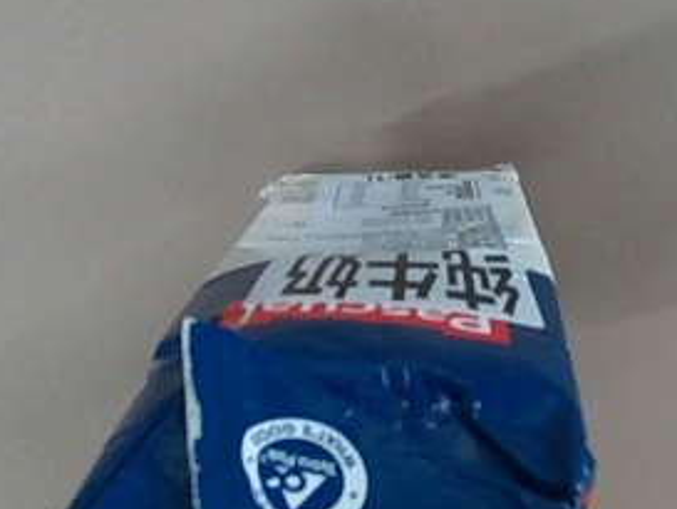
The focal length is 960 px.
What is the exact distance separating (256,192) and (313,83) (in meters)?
0.045

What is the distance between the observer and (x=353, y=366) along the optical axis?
0.128 m

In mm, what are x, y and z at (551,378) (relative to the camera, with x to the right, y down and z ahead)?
(31, 18, 134)

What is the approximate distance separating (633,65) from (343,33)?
0.308 feet

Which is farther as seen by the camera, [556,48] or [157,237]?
[157,237]

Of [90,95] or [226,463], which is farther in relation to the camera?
[90,95]

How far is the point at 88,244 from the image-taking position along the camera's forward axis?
1.191ft

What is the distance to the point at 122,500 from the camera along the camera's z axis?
0.115 m

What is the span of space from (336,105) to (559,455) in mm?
216

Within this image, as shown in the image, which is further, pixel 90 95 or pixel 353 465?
pixel 90 95

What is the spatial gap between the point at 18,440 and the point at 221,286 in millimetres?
260

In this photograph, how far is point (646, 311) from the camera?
332 millimetres

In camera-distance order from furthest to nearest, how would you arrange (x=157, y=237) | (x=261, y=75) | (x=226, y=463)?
(x=157, y=237)
(x=261, y=75)
(x=226, y=463)

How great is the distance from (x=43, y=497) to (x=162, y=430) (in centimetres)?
32.0

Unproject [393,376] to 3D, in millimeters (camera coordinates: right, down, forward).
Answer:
(7, 16, 128)

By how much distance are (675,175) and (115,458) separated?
242mm

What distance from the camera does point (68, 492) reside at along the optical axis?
41.1 cm

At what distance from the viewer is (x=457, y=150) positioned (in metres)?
0.323

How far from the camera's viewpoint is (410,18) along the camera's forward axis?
12.16 inches

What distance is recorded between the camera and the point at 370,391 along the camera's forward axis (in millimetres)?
126

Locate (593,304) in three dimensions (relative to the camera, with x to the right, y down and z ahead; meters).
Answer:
(0.091, 0.018, 0.334)

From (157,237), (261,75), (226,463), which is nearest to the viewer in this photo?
(226,463)

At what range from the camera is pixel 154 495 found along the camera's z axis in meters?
0.116
